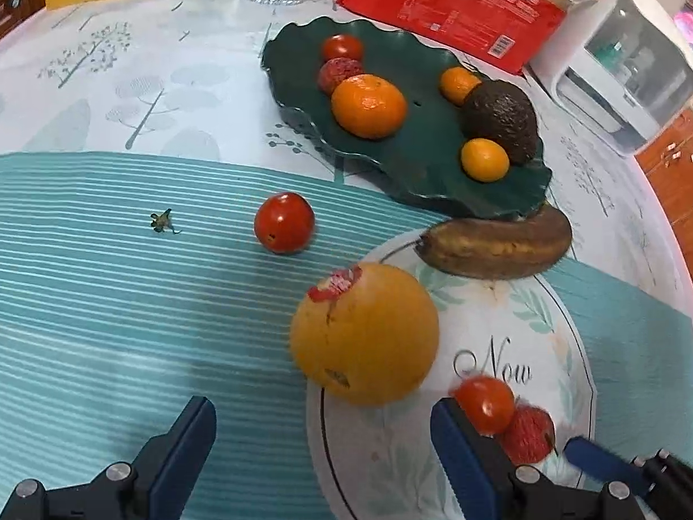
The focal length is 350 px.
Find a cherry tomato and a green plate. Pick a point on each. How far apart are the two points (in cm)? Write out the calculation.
Cherry tomato: pixel (285, 221), depth ~ 14.6 cm
Green plate: pixel (420, 160), depth ~ 20.7 cm
Offset across the image ~ 10.2 cm
Depth offset = 20.7 - 14.6 = 6.1 cm
Straight-line distance = sqrt(offset across the image**2 + depth offset**2) = sqrt(10.2**2 + 6.1**2) = 11.9 cm
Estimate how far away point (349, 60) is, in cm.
19.6
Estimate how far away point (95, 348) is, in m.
0.126
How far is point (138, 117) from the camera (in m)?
0.175
